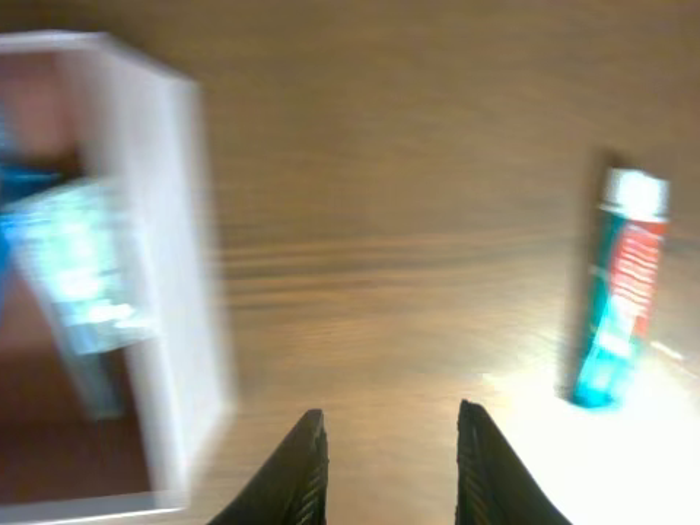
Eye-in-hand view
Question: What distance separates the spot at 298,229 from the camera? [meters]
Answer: 0.270

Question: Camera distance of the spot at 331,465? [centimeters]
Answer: 29.9

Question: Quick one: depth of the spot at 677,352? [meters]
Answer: 0.283

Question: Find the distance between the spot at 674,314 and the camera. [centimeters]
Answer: 27.8

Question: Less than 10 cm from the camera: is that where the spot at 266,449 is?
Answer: nope

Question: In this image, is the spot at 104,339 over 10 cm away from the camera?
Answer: yep

